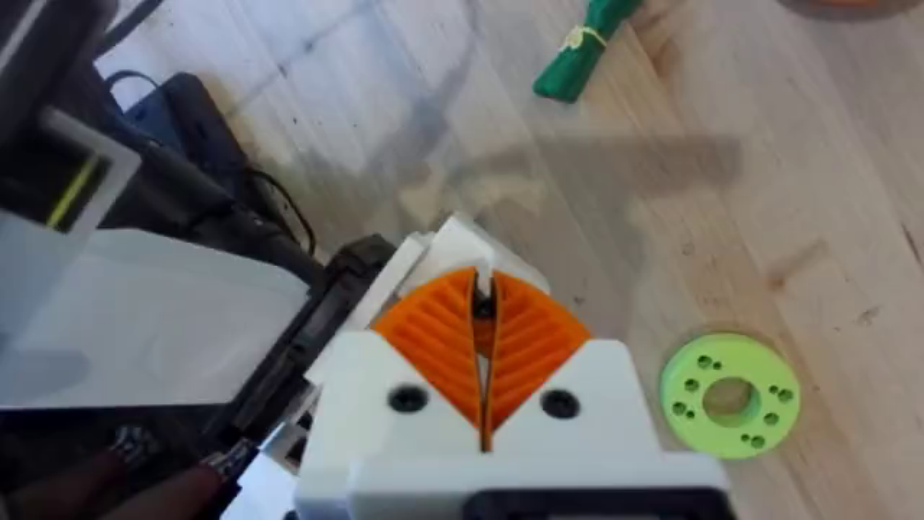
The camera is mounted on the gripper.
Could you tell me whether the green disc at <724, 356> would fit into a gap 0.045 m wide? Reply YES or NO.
NO
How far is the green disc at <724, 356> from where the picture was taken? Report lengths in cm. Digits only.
36.0
